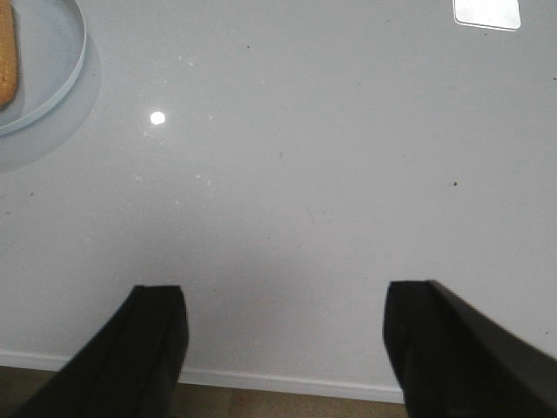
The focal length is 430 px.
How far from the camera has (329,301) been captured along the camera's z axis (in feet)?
1.054

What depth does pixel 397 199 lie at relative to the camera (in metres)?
0.356

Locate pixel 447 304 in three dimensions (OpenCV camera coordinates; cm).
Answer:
(3.8, 2.3, 9.6)

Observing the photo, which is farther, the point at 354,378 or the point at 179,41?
the point at 179,41

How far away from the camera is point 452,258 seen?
0.340 meters

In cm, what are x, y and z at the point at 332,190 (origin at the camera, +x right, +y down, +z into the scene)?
(4.7, -0.7, 35.4)

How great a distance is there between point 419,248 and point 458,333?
0.266m

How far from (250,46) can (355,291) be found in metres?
0.241

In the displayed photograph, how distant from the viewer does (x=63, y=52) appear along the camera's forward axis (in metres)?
0.387

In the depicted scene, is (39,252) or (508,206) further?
(508,206)

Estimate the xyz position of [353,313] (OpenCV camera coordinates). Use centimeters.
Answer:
(5.8, 8.5, 31.9)

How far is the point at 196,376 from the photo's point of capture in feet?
0.972

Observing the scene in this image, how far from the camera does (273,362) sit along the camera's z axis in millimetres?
303

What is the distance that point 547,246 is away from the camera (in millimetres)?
350

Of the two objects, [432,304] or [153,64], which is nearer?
[432,304]

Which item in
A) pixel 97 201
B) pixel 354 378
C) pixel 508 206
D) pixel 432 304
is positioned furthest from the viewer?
pixel 508 206

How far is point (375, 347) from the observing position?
0.311 m

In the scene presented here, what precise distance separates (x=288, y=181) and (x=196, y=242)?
0.090 meters

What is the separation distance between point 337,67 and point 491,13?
0.587 feet

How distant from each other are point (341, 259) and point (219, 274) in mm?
95

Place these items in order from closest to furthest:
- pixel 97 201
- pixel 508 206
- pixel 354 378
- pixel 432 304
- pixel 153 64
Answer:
1. pixel 432 304
2. pixel 354 378
3. pixel 97 201
4. pixel 508 206
5. pixel 153 64

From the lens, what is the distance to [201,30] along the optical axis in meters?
0.406

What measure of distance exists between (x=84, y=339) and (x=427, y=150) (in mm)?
309
